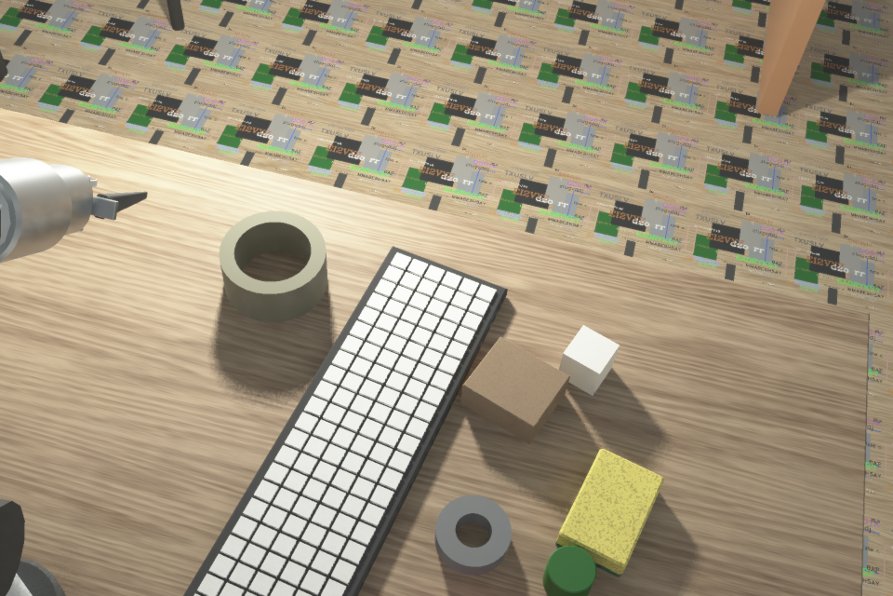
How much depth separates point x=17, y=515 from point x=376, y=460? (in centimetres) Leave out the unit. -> 21.3
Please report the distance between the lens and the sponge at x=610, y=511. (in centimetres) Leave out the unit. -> 93.8
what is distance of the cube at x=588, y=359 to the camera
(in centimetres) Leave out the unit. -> 101.4
